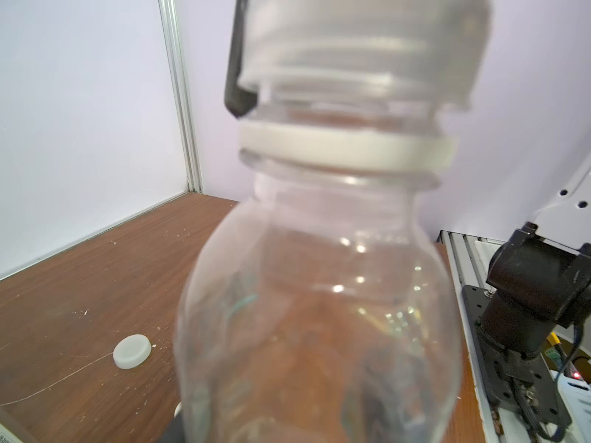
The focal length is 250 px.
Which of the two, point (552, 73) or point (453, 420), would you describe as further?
point (552, 73)

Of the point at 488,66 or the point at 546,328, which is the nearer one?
the point at 546,328

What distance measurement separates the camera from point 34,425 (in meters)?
0.216

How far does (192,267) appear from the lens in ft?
1.439

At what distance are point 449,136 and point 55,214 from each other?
0.781 metres

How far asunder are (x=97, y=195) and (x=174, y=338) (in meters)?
0.409

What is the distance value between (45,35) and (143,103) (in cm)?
18.6

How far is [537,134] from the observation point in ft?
1.517

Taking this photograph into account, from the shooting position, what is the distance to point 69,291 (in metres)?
0.374

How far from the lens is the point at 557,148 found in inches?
18.17

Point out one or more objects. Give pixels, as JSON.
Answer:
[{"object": "rounded clear bottle", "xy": [316, 306]}, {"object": "white ring", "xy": [343, 153]}]

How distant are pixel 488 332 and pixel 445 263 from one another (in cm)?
16.5

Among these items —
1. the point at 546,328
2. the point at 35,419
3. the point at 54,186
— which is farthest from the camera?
the point at 54,186

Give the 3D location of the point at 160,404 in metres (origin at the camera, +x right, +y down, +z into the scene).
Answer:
(-0.143, 0.181, 0.242)

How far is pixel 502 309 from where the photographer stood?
12.17 inches

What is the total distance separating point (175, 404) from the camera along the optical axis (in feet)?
0.798

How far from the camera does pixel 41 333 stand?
0.997 ft

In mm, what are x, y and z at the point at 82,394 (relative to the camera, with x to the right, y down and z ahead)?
(-232, 175, 244)
